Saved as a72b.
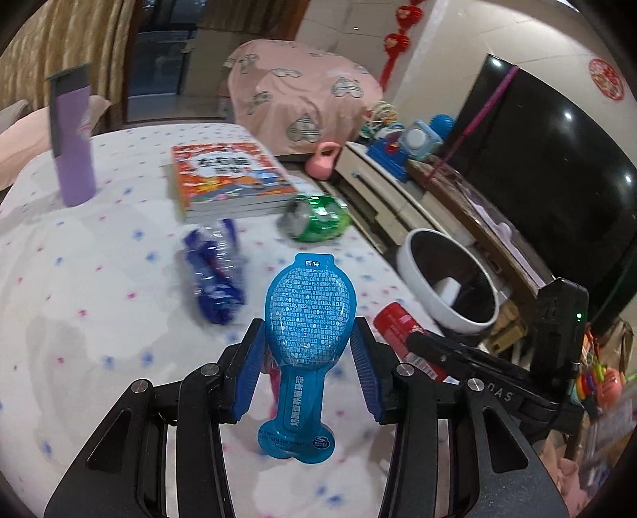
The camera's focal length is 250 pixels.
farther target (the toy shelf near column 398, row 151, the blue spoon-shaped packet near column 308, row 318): The toy shelf.
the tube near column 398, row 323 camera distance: 20.7 centimeters.
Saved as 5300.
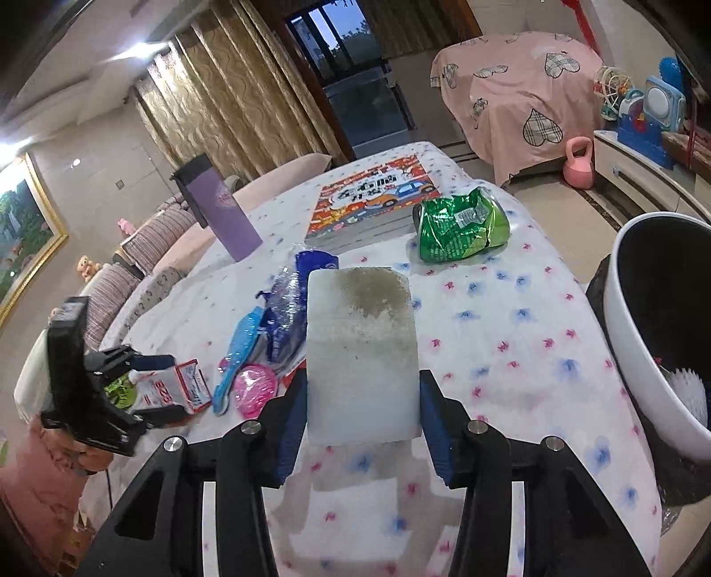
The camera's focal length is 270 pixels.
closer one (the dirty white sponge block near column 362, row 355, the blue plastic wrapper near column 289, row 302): The dirty white sponge block.
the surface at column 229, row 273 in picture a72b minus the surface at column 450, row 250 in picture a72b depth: -20.9 centimeters.
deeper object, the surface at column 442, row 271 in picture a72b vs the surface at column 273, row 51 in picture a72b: The surface at column 273, row 51 in picture a72b.
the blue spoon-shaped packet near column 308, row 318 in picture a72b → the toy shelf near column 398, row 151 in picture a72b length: 125.9 centimeters.
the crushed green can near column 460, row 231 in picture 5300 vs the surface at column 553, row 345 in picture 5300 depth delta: 7.6 centimeters.
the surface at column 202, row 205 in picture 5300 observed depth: 35.7 centimeters.
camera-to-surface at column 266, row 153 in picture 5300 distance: 198.8 centimeters.
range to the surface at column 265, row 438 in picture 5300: 7.3 centimeters.
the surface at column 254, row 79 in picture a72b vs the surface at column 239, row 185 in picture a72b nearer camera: The surface at column 239, row 185 in picture a72b.
